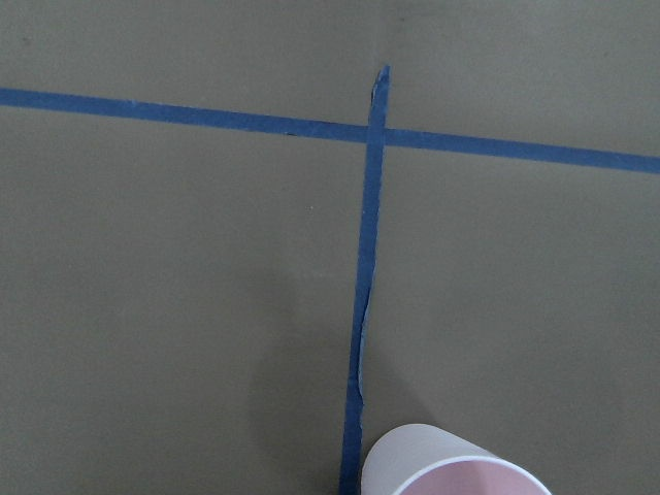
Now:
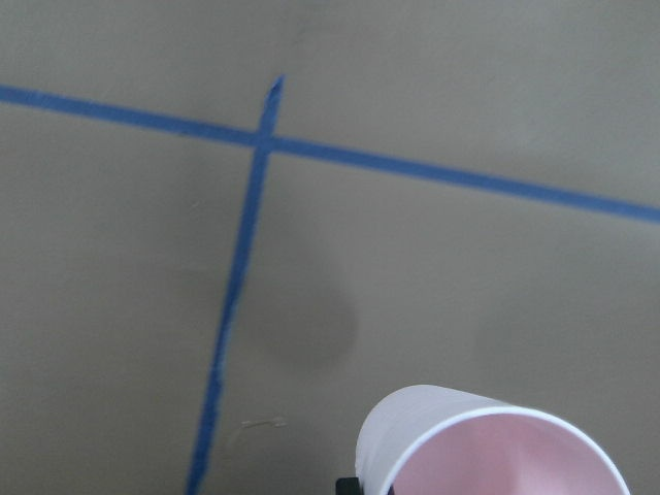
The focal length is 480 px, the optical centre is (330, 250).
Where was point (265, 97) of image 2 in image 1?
[373, 89]
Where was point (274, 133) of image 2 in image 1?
[386, 126]
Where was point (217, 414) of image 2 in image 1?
[360, 430]
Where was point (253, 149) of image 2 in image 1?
[366, 144]
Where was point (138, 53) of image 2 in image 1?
[237, 55]
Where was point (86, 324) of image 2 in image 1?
[212, 346]
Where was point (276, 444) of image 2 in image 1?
hidden
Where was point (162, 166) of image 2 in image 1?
[274, 171]
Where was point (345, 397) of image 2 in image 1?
[493, 399]
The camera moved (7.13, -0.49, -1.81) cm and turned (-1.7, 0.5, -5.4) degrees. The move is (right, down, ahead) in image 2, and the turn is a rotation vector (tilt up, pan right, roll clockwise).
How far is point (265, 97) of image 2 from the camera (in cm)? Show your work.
Same point in image 1: (373, 89)
Lens distortion: small
Corrected for the turn = (373, 89) rotated by (1.7, -0.5, 5.4) degrees = (385, 78)
Disparity in x = 385 − 265 = 120 px
Pixels from centre = 385 − 330 = 55 px
Depth = (focal length × move right − pixels from centre × move ahead) / disparity = (480 × 7.13 − 55 × (-1.81)) / 120 = (3422.4 − (-99.55)) / 120 = 3521.95 / 120 = 29.3 cm
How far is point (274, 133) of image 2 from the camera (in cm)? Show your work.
Same point in image 1: (386, 126)
Lens distortion: small
Corrected for the turn = (386, 126) rotated by (1.7, -0.5, 5.4) degrees = (394, 117)
Disparity in x = 394 − 274 = 120 px
Pixels from centre = 394 − 330 = 64 px
Depth = (focal length × move right − pixels from centre × move ahead) / disparity = (480 × 7.13 − 64 × (-1.81)) / 120 = (3422.4 − (-115.84)) / 120 = 3538.24 / 120 = 29.5 cm
